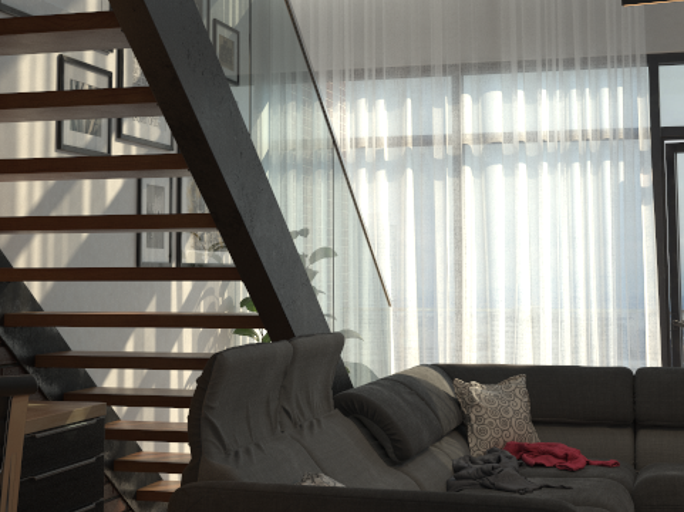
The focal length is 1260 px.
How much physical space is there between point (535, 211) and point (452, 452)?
2531mm

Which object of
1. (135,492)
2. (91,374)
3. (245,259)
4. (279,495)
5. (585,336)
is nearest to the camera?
(279,495)

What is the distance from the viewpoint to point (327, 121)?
5130 millimetres

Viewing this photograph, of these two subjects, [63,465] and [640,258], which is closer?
[63,465]

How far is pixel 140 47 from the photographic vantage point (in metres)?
3.39

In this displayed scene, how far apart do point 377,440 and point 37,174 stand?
1573 millimetres

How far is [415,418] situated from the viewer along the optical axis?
4.86m

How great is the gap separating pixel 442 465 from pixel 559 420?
100 cm

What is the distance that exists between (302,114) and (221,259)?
2.53 m

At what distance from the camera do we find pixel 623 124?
7.34 m

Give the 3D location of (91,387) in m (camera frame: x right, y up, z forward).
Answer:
(-1.11, -0.58, 5.61)

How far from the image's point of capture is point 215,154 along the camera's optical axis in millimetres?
3748

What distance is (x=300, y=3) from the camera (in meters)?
7.84

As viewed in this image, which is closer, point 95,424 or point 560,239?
point 95,424

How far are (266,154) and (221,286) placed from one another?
2956 mm

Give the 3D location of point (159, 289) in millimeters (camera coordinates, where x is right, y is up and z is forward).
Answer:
(-921, -167, 6381)

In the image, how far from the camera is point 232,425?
359 cm

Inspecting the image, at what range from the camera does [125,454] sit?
5.97 meters

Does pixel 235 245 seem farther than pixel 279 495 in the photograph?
Yes

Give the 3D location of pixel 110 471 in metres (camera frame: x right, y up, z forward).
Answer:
(-1.06, -0.98, 5.80)

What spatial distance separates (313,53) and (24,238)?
3201 mm

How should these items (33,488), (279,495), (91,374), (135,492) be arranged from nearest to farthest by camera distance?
(279,495)
(33,488)
(91,374)
(135,492)

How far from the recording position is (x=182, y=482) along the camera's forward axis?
3400mm
